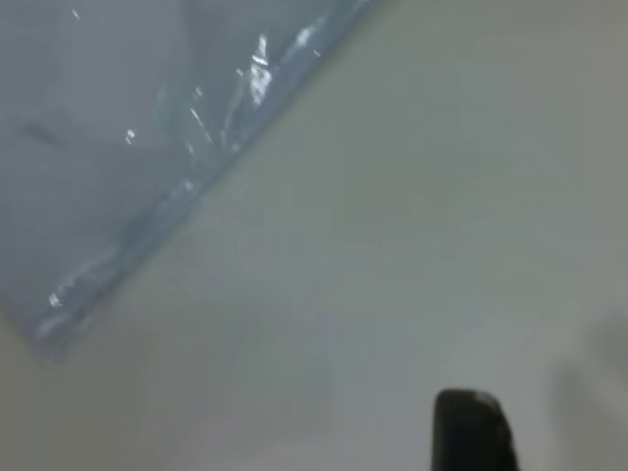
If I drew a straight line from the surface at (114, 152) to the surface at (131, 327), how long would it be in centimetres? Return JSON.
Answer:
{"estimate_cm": 7.5}
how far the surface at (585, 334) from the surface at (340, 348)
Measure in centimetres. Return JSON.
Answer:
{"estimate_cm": 9.2}
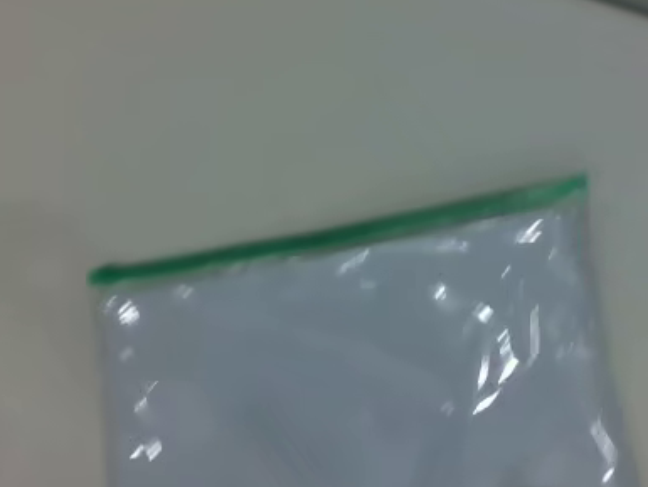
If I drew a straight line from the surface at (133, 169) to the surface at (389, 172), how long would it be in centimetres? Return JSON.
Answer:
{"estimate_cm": 17.0}
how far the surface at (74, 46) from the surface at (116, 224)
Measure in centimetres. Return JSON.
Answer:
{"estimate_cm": 13.5}
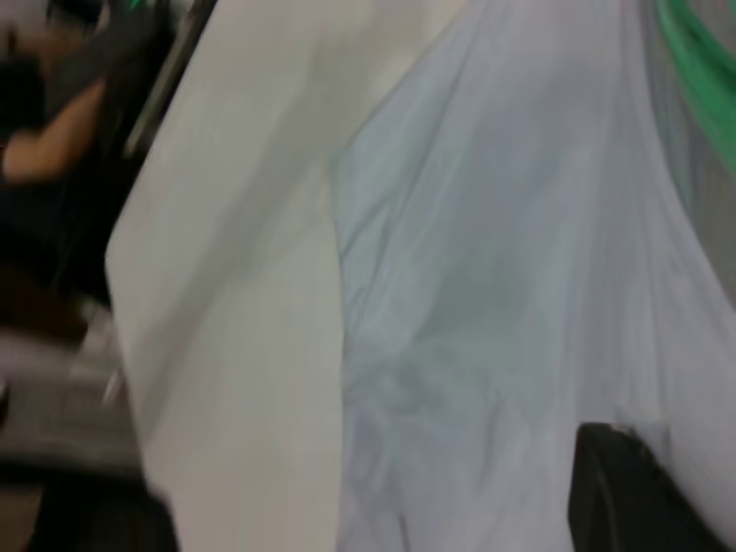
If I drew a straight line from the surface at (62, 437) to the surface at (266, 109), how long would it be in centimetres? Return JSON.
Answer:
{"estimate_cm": 62.4}
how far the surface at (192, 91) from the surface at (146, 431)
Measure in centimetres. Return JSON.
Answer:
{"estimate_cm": 29.1}
